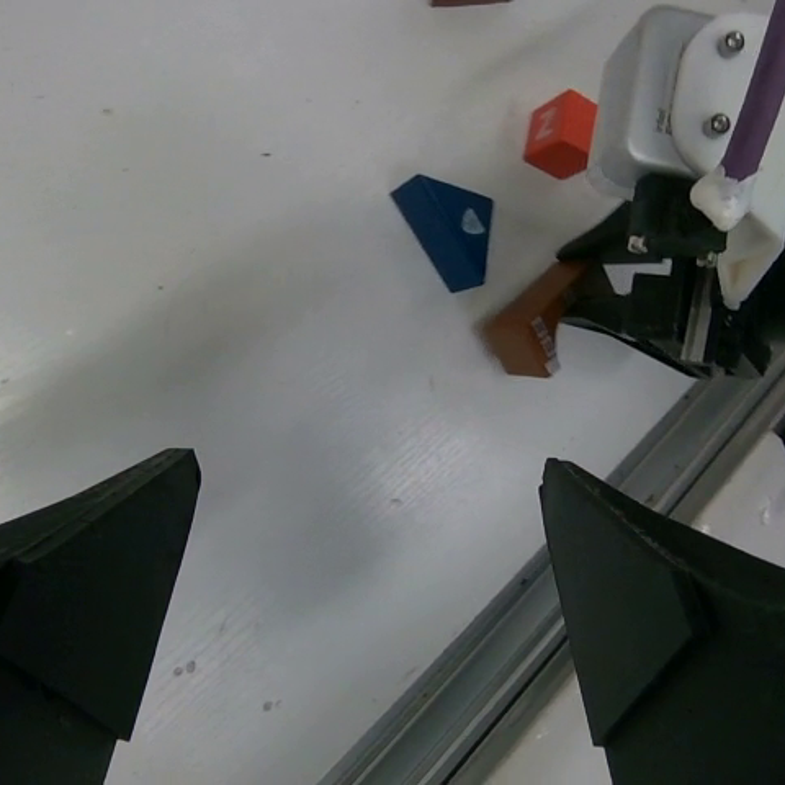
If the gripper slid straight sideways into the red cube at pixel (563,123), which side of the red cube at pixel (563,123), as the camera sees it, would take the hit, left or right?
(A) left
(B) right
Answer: A
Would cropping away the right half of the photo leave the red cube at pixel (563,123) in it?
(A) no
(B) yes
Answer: A
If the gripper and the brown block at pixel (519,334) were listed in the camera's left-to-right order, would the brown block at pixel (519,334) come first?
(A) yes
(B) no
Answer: B
